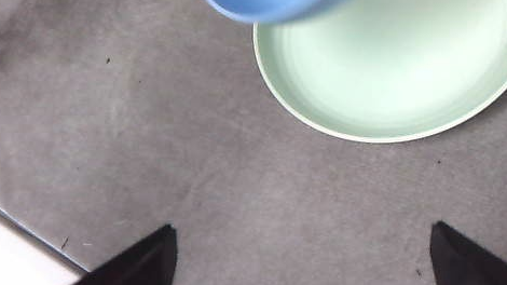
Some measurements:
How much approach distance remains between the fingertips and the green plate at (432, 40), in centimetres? 24.3 cm.
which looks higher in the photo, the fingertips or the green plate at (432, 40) The green plate at (432, 40).
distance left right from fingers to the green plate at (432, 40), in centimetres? Right by 9.2 cm.
